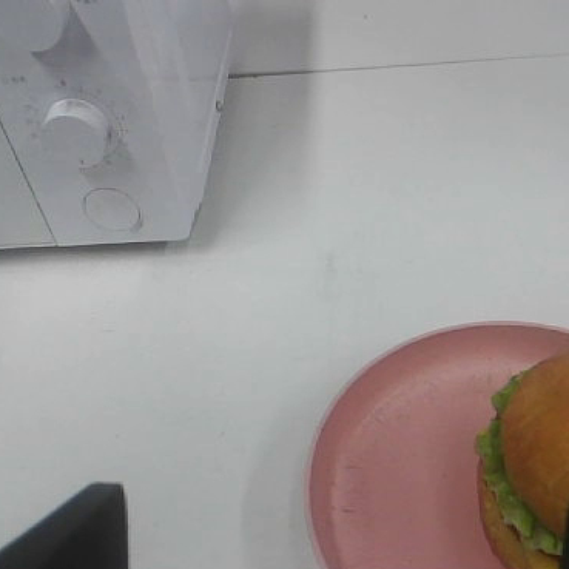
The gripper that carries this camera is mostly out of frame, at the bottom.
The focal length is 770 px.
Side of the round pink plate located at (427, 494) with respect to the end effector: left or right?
Right.
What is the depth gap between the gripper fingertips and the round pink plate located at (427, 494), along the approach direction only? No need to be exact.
22 centimeters.
